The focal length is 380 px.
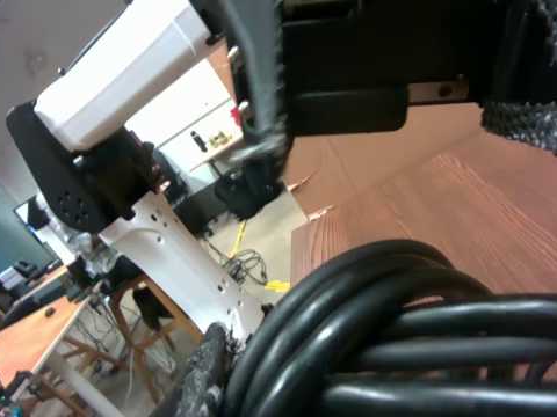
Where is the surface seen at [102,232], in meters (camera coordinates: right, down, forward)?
(-0.173, 0.023, 0.362)

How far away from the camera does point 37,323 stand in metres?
1.74

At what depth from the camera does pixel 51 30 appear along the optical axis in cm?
338.2

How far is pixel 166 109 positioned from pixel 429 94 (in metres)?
4.03

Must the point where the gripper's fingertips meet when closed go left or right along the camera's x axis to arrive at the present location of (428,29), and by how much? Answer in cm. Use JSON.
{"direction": "right", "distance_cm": 6.4}

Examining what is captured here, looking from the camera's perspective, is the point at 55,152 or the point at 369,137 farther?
the point at 369,137

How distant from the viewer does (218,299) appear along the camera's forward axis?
403mm

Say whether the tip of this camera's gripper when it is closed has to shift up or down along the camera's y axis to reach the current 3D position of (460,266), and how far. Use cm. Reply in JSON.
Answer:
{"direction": "down", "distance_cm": 5.3}

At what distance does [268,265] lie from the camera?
2961mm

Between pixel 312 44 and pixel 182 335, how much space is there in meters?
2.85

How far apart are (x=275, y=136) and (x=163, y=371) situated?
269.8cm

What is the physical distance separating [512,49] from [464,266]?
1.629 feet

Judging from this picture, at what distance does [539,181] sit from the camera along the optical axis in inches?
25.14

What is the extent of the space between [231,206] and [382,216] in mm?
3045

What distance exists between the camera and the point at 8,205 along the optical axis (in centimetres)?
374.5

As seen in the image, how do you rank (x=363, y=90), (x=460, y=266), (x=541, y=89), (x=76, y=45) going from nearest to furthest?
(x=541, y=89) < (x=363, y=90) < (x=460, y=266) < (x=76, y=45)

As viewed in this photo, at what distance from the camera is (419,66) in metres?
0.16

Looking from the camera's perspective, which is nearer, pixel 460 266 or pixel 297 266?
pixel 460 266

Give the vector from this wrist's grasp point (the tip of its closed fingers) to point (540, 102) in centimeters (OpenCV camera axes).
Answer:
(8.7, -6.8, 2.7)

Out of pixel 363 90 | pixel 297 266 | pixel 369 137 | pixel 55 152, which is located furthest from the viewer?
pixel 369 137

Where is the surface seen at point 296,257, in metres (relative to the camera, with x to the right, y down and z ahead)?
(0.040, 0.114, 0.878)

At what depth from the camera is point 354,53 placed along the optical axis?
15.6cm

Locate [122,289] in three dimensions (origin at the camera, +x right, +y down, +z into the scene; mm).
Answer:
(-849, 438, 2009)

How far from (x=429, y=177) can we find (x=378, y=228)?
0.575 ft

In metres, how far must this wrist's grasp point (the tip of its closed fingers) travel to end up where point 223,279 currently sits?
0.33

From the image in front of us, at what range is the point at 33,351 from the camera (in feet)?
4.63

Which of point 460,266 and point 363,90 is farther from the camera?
point 460,266
